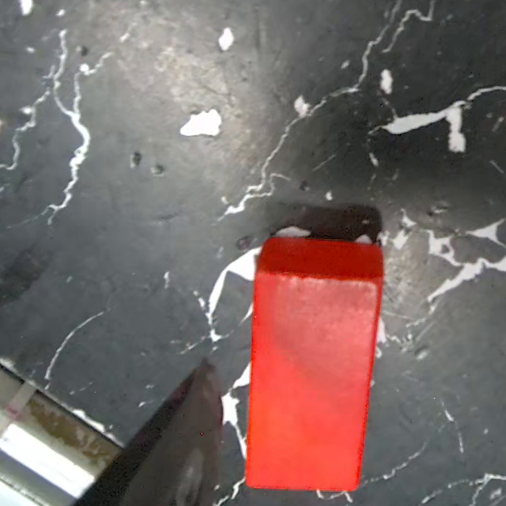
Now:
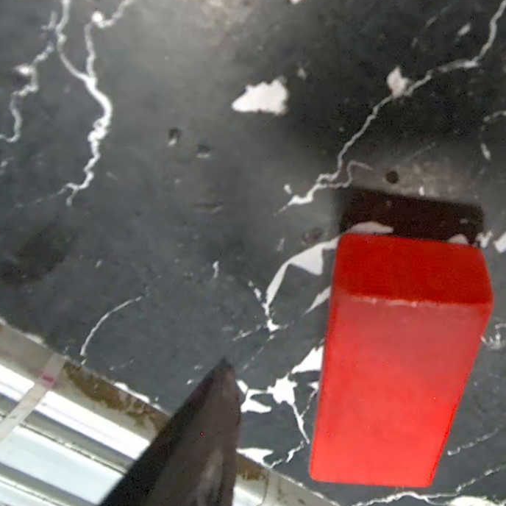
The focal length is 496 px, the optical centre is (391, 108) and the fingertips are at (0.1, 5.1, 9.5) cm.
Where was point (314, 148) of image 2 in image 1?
[243, 164]
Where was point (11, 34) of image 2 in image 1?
[20, 83]
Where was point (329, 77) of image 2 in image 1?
[251, 105]
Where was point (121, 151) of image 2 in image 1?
[94, 173]
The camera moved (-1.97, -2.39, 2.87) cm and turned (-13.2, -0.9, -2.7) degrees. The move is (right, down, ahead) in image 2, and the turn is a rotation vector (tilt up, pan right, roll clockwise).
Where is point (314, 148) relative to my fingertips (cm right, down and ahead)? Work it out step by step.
In image 1: (243, 164)
Lens distortion: small
Corrected for the turn = (243, 164) rotated by (13.2, 0.9, 2.7) degrees = (251, 42)
Disparity in y = 42 - 148 = -106 px
Pixels from centre = 42 - 108 = -66 px
Depth = (focal length * move down - pixels from centre * move ahead) / disparity = (496 * (-2.39) - (-66) * 2.87) / (-106) = (-1185.44 - (-189.42)) / (-106) = -996.02 / (-106) = 9.4 cm
Right of the camera = (x - centre x) * depth / focal length = (314 - 391) * 9.4 / 496 = -1.5 cm
Down from the camera = (y - centre y) * depth / focal length = (148 - 108) * 9.4 / 496 = 0.8 cm
From the fingertips = (right, down, depth) - fingertips = (-1.5, 0.8, 9.4) - (0.1, 5.1, 9.5) = (-1.6, -4.3, -0.1) cm
Between the fingers? no
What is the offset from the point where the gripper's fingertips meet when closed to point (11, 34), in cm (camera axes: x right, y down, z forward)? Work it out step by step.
In image 1: (20, 83)
Lens distortion: small
Corrected for the turn = (20, 83) rotated by (13.2, 0.9, 2.7) degrees = (21, -52)
Disparity in y = -52 - 34 = -86 px
Pixels from centre = -52 - 108 = -160 px
Depth = (focal length * move down - pixels from centre * move ahead) / disparity = (496 * (-2.39) - (-160) * 2.87) / (-86) = (-1185.44 - (-459.2)) / (-86) = -726.24 / (-86) = 8.4 cm
Right of the camera = (x - centre x) * depth / focal length = (11 - 391) * 8.4 / 496 = -6.4 cm
Down from the camera = (y - centre y) * depth / focal length = (34 - 108) * 8.4 / 496 = -1.3 cm
From the fingertips = (right, down, depth) - fingertips = (-6.4, -1.3, 8.4) - (0.1, 5.1, 9.5) = (-6.5, -6.4, -1.1) cm
Between the fingers? no
